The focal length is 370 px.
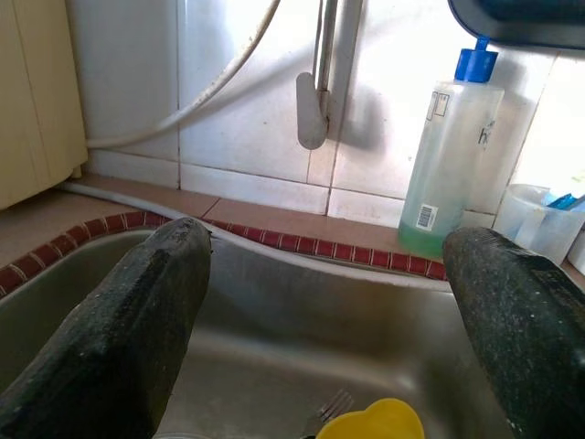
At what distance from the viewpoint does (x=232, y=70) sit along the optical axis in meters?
0.372

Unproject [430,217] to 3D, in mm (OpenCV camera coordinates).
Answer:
(142, 2, 372)

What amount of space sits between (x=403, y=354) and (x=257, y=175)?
26.6cm

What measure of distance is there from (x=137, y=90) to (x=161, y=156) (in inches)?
3.27

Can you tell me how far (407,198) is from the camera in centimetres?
39.4

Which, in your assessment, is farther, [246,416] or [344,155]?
[344,155]

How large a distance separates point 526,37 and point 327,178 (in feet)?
0.772

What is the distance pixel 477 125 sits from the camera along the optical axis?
33.1cm

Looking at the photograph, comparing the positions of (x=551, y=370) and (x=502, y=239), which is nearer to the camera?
(x=551, y=370)

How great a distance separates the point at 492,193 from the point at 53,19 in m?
0.503

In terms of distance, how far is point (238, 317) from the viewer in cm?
41.9

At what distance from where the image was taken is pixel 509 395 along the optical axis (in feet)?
0.235

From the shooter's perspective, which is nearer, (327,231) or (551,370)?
(551,370)

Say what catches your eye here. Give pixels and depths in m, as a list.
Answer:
- fork (325, 409): 0.378 m

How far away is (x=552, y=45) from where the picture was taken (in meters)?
0.324

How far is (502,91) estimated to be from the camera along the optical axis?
0.332m

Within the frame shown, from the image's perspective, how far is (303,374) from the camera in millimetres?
406

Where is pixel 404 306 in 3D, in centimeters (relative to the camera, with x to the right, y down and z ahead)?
(11.5, 9.4, 36.9)
